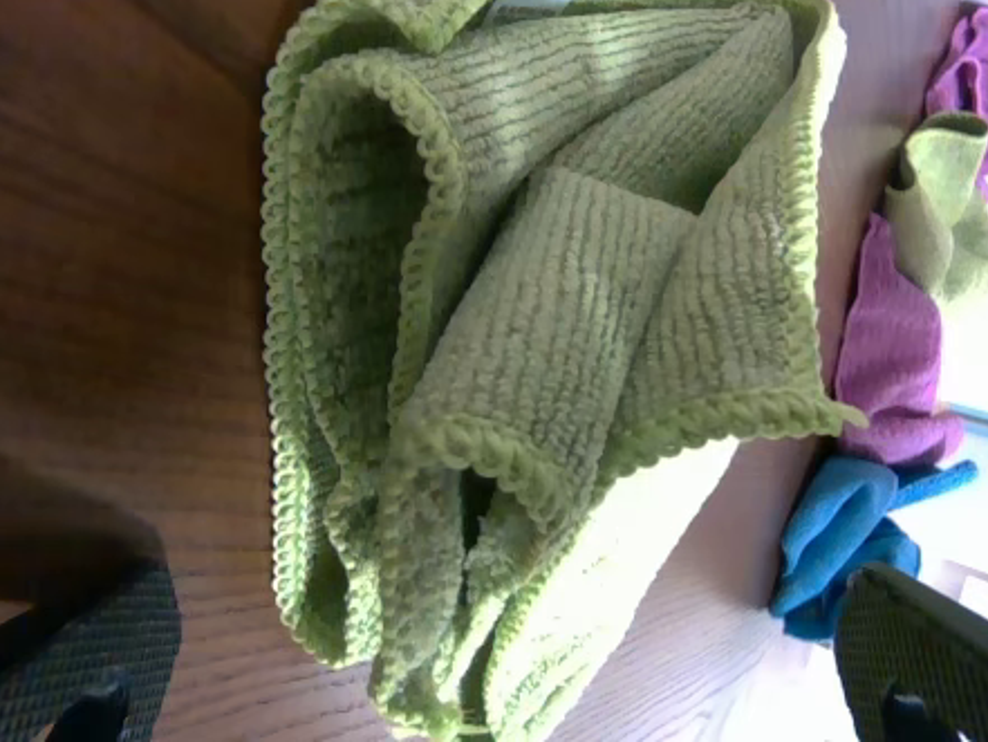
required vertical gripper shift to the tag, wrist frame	Up: 7.0 cm.
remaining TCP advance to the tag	4.6 cm.
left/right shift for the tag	Right: 0.6 cm.
